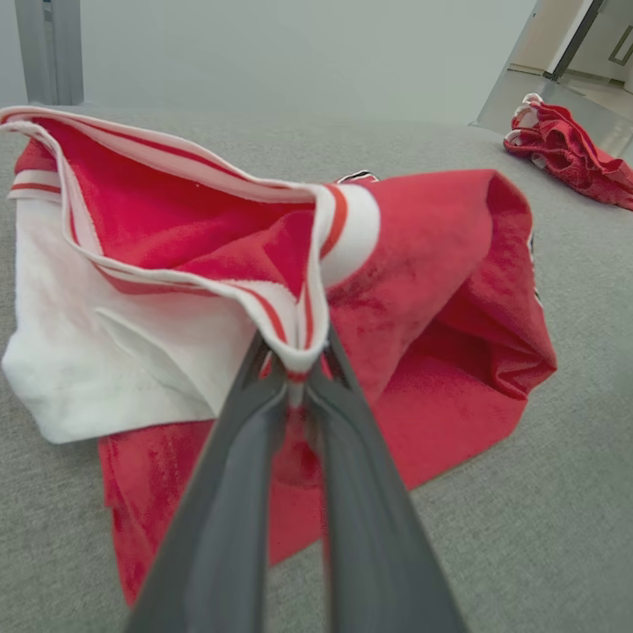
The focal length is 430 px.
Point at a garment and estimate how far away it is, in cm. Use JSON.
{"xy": [388, 258], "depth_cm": 12.2}
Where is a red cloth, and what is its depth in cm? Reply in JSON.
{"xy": [548, 139], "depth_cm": 46.9}
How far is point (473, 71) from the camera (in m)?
0.99
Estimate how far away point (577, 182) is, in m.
0.46
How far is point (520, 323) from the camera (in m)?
0.17
